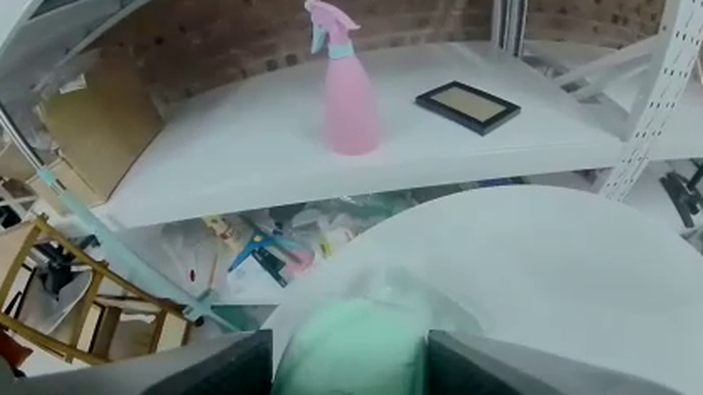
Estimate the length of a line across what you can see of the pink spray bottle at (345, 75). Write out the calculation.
True size ≈ 5.5 cm
Edge pixels: (324, 79), (366, 72)
Size in the image = √((366 - 324)² + (79 - 72)²) = 43 px
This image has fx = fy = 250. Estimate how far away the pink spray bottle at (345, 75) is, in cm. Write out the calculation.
Depth = focal length × true size / size in the image = 250 × 5.5 / 43 = 32.0 cm
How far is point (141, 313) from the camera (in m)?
0.89
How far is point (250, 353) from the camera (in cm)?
7.5
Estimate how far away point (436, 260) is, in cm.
19.2
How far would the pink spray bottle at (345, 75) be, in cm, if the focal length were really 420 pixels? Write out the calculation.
Depth = focal length × true size / size in the image = 420 × 5.5 / 43 = 53.7 cm
